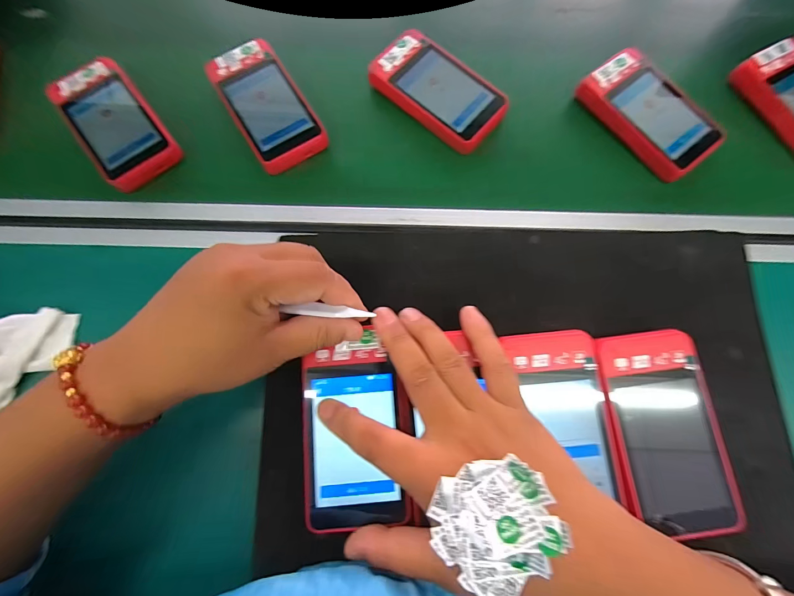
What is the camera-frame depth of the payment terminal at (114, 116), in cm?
29.9
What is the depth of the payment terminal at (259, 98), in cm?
30.2
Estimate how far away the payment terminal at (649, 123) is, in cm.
30.0
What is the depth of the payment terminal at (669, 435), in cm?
21.7
